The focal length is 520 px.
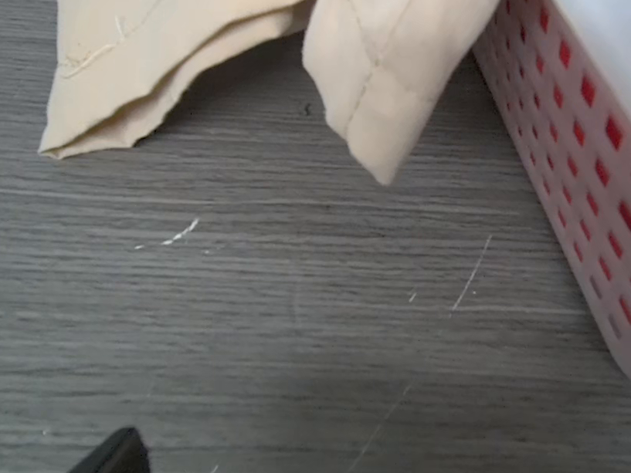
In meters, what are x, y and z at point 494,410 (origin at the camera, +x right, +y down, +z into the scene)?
(0.050, 0.044, 0.143)

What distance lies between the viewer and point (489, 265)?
0.161 m

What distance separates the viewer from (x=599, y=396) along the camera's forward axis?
142 mm

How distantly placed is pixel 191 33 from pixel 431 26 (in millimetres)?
78

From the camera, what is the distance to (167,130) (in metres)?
0.193

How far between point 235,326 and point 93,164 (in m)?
0.075

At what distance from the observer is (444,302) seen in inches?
6.20

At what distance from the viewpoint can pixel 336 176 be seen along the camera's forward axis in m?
0.180

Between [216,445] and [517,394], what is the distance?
0.263ft

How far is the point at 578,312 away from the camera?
0.500 feet

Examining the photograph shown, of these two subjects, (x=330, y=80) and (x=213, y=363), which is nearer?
(x=330, y=80)

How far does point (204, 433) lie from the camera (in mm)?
148

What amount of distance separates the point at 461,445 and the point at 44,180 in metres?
0.150

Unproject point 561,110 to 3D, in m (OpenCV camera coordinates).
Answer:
(0.057, -0.027, 0.111)

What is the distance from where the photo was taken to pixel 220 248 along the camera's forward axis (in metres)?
0.171

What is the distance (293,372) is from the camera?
0.153m

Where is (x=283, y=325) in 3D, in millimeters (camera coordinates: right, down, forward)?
(-8, 23, 159)

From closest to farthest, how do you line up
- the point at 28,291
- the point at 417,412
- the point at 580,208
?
the point at 580,208 → the point at 417,412 → the point at 28,291

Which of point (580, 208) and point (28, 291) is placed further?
point (28, 291)

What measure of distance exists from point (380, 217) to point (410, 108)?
0.211ft

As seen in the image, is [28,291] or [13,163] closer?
[28,291]

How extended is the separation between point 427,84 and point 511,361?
8.4cm

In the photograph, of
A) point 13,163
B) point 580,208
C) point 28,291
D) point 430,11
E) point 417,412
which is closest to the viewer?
point 430,11
